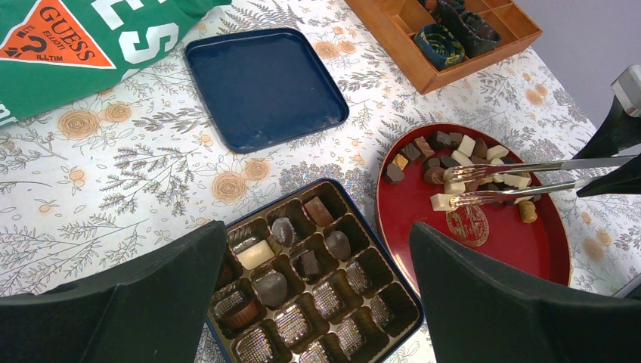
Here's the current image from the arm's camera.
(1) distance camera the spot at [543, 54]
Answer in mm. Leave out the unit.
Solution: 760
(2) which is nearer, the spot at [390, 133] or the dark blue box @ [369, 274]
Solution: dark blue box @ [369, 274]
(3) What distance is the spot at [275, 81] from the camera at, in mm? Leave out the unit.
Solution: 467
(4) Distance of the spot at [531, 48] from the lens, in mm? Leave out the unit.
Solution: 713
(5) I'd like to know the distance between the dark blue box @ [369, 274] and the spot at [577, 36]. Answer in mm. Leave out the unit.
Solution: 734
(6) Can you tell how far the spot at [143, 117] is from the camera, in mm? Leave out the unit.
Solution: 389
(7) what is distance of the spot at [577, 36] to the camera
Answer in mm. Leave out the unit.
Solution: 698
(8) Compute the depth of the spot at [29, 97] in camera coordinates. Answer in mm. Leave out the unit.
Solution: 334
